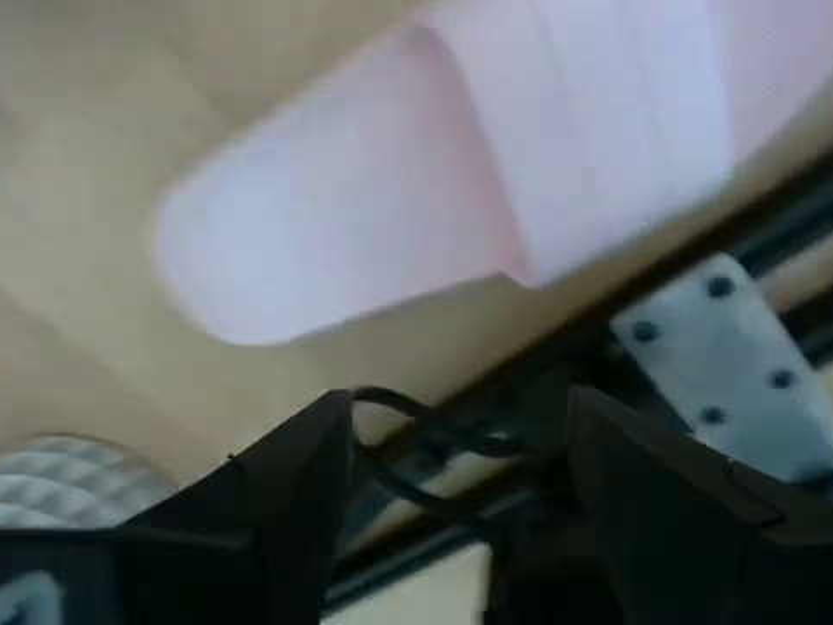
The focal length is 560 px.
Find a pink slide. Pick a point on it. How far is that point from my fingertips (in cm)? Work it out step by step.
Where the fingertips would meet: pixel (457, 410), depth ≈ 10.9 cm
Pink slide: pixel (537, 122), depth ≈ 15.9 cm
Forward = object depth − fingertip depth = 15.9 − 10.9 = 5.0 cm
Right of the fingertips ≈ 2.8 cm
Down from the fingertips ≈ -7.3 cm
Total distance = √(forward² + right² + down²) = √(5.0² + 2.8² + (-7.3)²) = 9.3 cm
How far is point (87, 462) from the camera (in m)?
0.291
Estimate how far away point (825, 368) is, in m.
0.236
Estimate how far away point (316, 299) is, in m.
0.234
